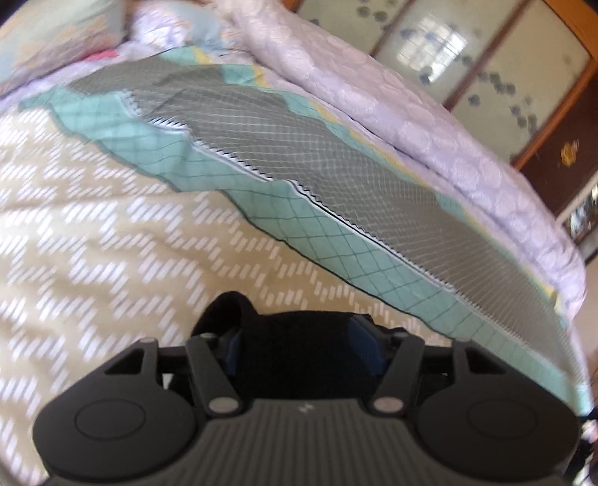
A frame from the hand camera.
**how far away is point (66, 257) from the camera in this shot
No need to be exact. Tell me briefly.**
Roughly 14 centimetres from the viewpoint.

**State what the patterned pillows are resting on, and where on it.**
The pillows are lying on the bed, at its far left end.

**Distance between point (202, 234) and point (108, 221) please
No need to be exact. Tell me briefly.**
Straight line: 8 centimetres.

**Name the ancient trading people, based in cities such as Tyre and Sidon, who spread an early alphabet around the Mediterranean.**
The Phoenicians

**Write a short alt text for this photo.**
A gripper faces a crumpled black cloth on a bed with patterned covers and a wooden-framed cabinet behind it.

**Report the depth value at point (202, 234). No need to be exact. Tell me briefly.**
Looks like 20 centimetres.

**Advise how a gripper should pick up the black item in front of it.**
Pinch a raised fold of the soft fabric and lift it slowly so it doesn't drag the bedding along.

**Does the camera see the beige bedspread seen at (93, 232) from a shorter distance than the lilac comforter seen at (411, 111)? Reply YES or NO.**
YES

